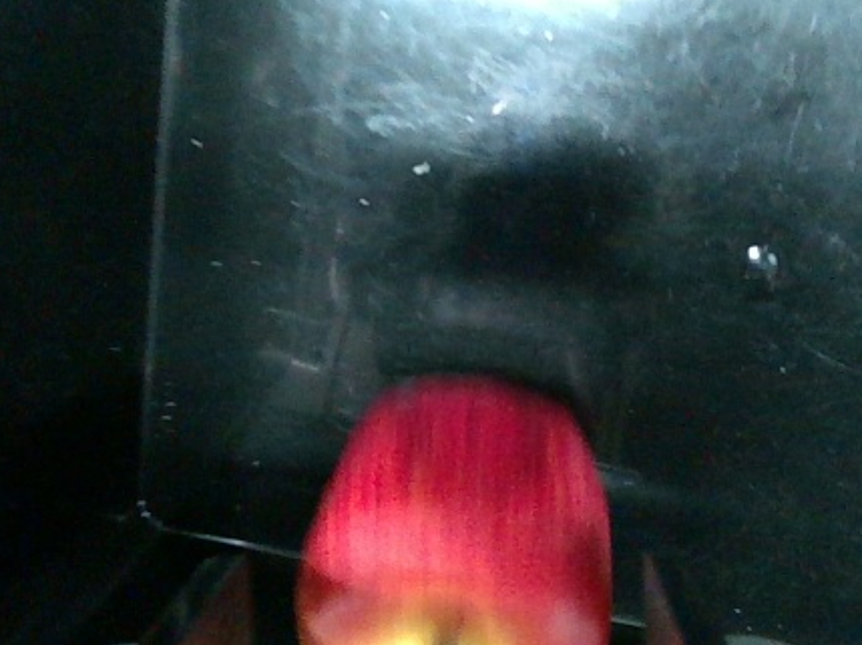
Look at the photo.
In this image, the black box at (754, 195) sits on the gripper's right.
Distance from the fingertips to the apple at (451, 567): 0.03 meters.
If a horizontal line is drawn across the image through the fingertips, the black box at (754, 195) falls above it.
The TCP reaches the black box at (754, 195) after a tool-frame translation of 0.07 meters right, 0.08 meters up and 0.03 meters forward.
